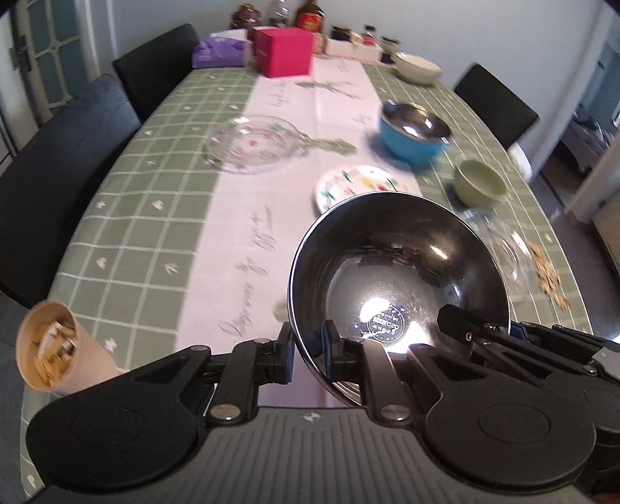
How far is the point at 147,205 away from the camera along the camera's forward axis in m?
0.336

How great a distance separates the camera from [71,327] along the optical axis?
0.552 feet

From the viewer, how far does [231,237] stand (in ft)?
1.054

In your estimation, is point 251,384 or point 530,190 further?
point 530,190

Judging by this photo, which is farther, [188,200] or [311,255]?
[188,200]

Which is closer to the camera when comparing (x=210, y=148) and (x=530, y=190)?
(x=210, y=148)

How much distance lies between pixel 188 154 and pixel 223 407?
0.432 metres

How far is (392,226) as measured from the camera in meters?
0.182

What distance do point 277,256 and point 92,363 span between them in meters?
0.216

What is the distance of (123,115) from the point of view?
0.415 m

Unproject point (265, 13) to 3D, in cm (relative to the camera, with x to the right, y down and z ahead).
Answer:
(-15.5, -83.0, 70.4)

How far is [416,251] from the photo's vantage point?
0.187 m

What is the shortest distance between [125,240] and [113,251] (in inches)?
0.80

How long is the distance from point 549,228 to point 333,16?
0.910 metres

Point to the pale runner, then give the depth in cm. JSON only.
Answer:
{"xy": [240, 217], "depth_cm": 34.1}

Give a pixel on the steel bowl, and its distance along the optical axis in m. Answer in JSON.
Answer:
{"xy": [399, 287], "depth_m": 0.187}

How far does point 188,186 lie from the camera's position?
0.362 m

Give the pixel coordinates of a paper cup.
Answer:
(58, 356)

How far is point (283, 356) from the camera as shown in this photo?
0.103 metres

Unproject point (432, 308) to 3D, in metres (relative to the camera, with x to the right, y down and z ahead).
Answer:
(0.082, 0.033, 0.182)
